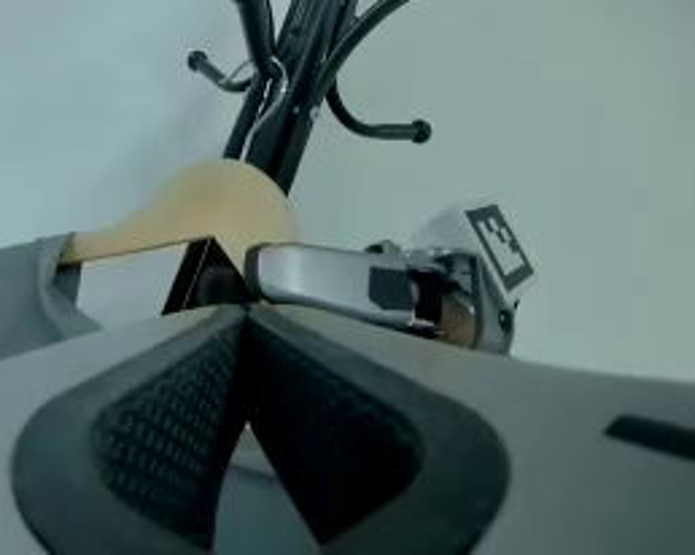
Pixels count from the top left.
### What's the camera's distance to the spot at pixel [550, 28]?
about 29.4 inches

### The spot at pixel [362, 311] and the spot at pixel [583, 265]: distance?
about 33.0 inches

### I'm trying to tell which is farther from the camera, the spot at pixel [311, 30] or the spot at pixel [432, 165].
the spot at pixel [432, 165]

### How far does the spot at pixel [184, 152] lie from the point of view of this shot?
about 19.8 inches

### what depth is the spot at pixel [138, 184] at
about 19.7 inches

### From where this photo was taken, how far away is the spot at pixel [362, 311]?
about 7.4 inches

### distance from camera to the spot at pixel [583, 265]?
about 34.1 inches

